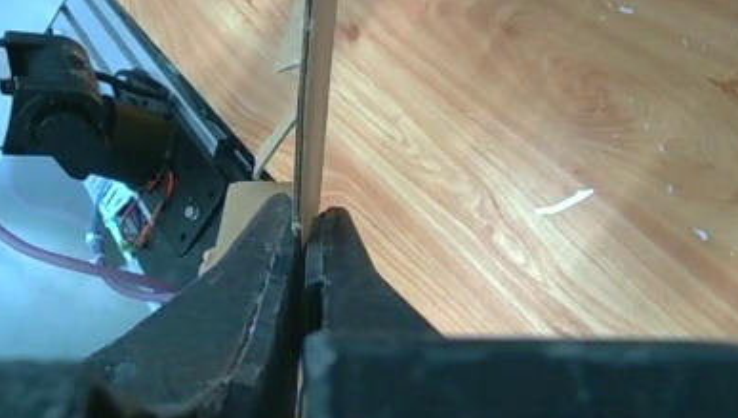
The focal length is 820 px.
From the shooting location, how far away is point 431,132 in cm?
49.5

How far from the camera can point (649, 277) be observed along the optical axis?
0.391 meters

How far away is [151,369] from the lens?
0.246 ft

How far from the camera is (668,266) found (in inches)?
15.24

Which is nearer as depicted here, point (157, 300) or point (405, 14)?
point (405, 14)

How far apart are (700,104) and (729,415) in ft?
1.277

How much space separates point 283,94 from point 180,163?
0.359 feet

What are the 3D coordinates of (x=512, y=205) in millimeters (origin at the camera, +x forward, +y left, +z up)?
(447, -77, 3)

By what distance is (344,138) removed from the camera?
541 mm

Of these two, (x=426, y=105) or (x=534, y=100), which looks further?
(x=426, y=105)

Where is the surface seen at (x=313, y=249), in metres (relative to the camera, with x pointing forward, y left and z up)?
(0.117, 0.008, -0.005)

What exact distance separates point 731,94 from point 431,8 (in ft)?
0.658

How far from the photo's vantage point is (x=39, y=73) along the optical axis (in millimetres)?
550

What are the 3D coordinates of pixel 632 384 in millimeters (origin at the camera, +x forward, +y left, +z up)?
(35, -11, -7)

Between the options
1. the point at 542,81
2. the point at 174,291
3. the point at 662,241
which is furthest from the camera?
the point at 174,291

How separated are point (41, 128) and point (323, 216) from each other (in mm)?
473

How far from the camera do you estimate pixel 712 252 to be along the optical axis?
1.233 feet

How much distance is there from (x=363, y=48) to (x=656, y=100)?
0.212m

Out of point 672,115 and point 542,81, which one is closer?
point 672,115

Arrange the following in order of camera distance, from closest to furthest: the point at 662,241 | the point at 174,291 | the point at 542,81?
the point at 662,241, the point at 542,81, the point at 174,291

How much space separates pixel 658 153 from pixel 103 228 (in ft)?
1.567

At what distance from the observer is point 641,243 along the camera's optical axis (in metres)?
0.397

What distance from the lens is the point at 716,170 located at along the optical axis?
1.249 ft
